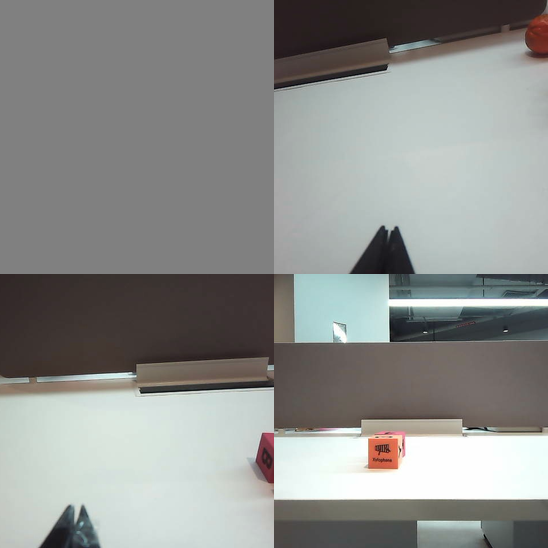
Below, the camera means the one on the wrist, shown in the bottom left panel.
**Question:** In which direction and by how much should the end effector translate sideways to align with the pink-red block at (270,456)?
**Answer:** Right 231 millimeters.

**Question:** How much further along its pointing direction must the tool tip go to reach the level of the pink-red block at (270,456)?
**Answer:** 211 millimeters.

